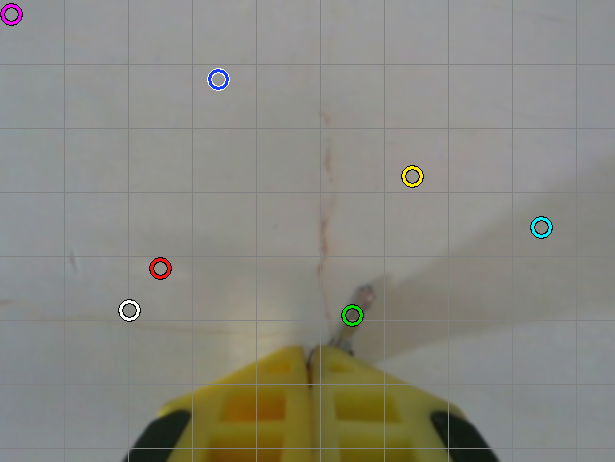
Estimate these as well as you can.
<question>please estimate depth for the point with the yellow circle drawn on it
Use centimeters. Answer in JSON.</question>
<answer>{"estimate_cm": 9}</answer>
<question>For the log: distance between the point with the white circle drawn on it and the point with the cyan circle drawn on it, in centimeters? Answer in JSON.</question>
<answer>{"estimate_cm": 10}</answer>
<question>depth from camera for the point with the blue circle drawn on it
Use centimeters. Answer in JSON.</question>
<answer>{"estimate_cm": 8}</answer>
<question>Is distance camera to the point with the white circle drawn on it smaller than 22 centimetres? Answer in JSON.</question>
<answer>{"estimate": true}</answer>
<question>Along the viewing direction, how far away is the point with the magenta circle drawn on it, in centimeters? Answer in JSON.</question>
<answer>{"estimate_cm": 8}</answer>
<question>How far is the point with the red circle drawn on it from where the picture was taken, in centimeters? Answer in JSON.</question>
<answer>{"estimate_cm": 9}</answer>
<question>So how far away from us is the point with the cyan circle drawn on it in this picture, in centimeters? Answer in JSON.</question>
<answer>{"estimate_cm": 9}</answer>
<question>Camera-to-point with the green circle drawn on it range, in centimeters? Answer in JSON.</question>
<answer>{"estimate_cm": 10}</answer>
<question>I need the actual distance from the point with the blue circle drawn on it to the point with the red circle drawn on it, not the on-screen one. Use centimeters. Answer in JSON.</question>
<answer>{"estimate_cm": 4}</answer>
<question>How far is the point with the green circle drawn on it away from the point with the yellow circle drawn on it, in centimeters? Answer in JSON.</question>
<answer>{"estimate_cm": 4}</answer>
